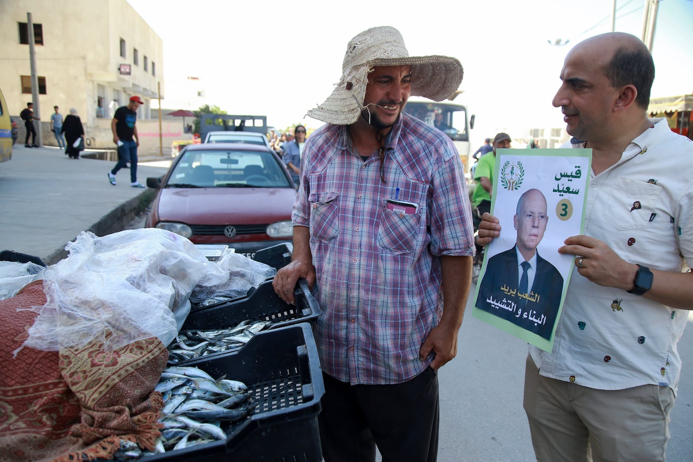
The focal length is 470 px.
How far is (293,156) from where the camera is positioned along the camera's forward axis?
10289mm

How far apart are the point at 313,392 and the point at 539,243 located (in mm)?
953

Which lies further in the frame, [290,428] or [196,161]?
[196,161]

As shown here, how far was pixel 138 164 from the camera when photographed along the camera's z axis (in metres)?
21.1

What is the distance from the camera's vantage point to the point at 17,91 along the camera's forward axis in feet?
92.5

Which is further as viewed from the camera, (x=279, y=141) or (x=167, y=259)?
(x=279, y=141)

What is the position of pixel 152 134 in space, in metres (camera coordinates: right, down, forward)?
(-13.43, -6.69, 32.72)

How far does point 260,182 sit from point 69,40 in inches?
1196

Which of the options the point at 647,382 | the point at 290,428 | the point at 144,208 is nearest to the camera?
the point at 290,428

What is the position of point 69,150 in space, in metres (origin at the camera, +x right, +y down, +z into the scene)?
(-10.49, -3.07, 17.88)

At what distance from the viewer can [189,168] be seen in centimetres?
613

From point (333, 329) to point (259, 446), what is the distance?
0.79 m

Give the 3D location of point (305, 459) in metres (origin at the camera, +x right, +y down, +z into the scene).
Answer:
(-0.11, 0.61, 1.26)

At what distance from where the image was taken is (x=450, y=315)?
1.91m

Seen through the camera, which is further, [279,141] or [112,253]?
[279,141]

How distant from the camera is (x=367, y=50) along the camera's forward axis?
74.5 inches

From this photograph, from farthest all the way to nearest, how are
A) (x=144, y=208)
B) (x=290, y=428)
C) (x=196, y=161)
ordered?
(x=144, y=208) → (x=196, y=161) → (x=290, y=428)

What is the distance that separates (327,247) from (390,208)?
0.33 metres

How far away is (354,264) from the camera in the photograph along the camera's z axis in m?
1.91

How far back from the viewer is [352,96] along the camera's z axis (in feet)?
6.27

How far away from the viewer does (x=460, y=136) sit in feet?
45.9

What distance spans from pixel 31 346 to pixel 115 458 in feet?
1.52

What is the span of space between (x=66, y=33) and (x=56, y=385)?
3476cm
